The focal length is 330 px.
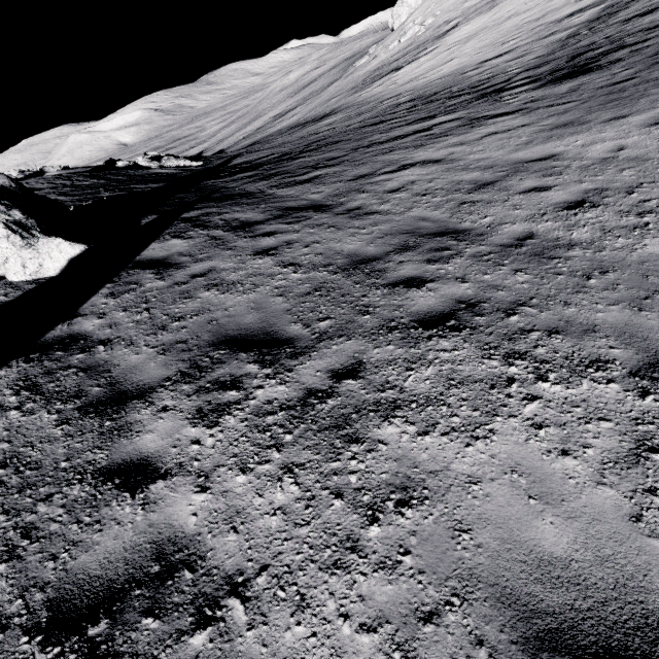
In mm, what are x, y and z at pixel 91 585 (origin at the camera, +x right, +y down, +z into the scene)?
(-1780, 1911, 2461)

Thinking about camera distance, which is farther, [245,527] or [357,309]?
[357,309]

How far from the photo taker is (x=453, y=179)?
8336mm

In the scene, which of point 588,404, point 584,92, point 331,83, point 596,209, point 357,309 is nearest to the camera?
point 588,404

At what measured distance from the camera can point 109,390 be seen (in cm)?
412

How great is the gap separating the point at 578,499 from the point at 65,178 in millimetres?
26479

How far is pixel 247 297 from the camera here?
216 inches

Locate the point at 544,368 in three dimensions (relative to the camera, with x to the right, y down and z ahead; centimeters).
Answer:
(215, 39, 329)

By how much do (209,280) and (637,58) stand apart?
17207mm

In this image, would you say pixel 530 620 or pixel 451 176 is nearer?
pixel 530 620

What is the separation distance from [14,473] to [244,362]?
2451 millimetres

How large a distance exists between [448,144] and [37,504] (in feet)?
41.7

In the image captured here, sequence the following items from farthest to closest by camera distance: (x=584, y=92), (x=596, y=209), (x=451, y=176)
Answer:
(x=584, y=92) → (x=451, y=176) → (x=596, y=209)

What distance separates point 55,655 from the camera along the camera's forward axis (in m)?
2.16

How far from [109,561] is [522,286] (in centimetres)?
527

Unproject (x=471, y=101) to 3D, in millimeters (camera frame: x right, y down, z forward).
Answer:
(6492, -10459, 15109)

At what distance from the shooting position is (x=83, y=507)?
2947 mm

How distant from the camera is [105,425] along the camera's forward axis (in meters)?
3.68

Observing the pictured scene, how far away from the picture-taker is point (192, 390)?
388 cm

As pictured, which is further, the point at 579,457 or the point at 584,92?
the point at 584,92

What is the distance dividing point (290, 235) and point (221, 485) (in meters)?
5.71

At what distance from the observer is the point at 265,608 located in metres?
2.24

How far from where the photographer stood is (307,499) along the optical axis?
2730mm
